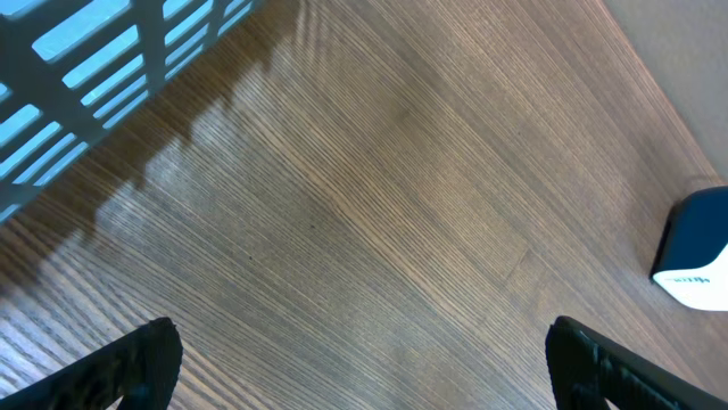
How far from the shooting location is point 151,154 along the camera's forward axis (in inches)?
8.72

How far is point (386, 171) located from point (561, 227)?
190 millimetres

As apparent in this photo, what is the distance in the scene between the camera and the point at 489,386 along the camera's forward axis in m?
0.305

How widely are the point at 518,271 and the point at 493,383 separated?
0.096m

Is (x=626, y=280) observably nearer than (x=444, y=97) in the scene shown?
No

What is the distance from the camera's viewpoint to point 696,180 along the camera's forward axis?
0.446 m

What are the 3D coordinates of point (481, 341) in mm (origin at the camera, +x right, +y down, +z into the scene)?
(95, 112, 305)

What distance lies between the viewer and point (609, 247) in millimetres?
375

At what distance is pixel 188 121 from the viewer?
0.231m

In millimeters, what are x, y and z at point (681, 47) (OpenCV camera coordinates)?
(343, -172, 397)

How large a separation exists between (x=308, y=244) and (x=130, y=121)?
0.433 feet

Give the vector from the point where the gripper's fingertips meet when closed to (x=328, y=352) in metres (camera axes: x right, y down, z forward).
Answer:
(-0.025, 0.067, 0.158)

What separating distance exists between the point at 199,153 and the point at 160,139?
0.076 ft

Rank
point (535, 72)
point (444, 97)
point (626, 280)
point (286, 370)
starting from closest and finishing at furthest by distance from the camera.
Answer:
point (286, 370), point (444, 97), point (535, 72), point (626, 280)

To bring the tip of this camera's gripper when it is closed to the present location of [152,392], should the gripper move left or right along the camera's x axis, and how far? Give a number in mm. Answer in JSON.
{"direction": "left", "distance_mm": 48}

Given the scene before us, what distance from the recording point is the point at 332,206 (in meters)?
0.263

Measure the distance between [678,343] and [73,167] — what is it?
1.901 feet

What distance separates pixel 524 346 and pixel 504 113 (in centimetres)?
20.9

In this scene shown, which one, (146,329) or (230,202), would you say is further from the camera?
(230,202)

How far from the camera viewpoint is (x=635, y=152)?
40.5 centimetres

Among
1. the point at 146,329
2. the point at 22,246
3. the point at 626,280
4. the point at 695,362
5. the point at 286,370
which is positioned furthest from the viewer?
the point at 695,362

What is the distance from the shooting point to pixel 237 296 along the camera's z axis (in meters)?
0.234

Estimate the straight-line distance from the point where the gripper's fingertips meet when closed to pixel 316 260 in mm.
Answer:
164

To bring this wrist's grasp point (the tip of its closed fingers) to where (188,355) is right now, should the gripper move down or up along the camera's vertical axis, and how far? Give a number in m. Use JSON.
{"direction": "down", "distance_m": 0.057}

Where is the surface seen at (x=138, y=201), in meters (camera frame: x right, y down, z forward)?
(-0.135, -0.003, 0.217)

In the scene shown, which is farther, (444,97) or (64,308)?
(444,97)

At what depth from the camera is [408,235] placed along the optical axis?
0.937 feet
